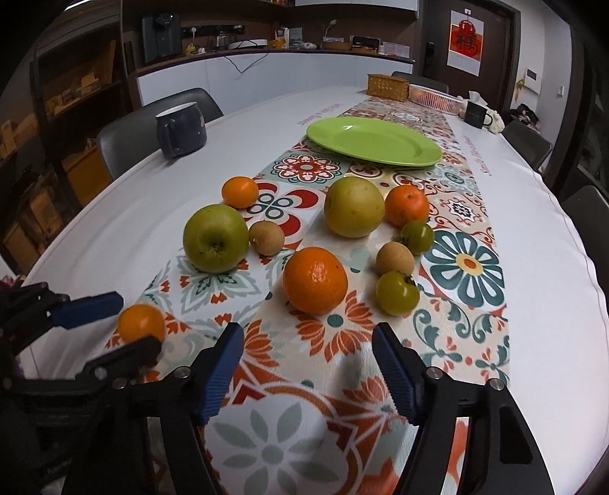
Give me the depth of the surface at (215, 298).
Answer: 6.2 inches
What's farther from the viewpoint: the surface at (285, 73) or the surface at (444, 154)?
Answer: The surface at (285, 73)
Please tell me the depth of the surface at (366, 371) as seen from the camera.
Answer: 4.9 inches
How far is the surface at (491, 238) to the surface at (267, 159)?
Answer: 11.9 inches
Depth estimate for the surface at (214, 132), please.
Answer: 16.3 inches
